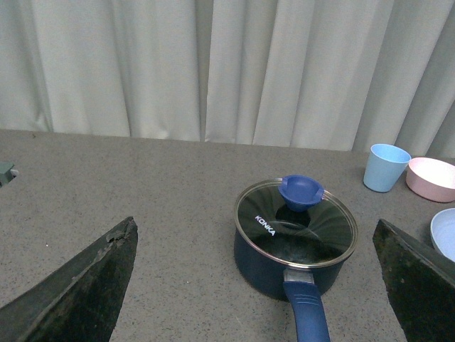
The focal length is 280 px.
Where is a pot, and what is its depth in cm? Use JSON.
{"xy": [289, 263], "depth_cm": 32.0}
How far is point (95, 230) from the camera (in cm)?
45.8
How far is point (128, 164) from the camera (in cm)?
62.9
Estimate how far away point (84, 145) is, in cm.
68.3
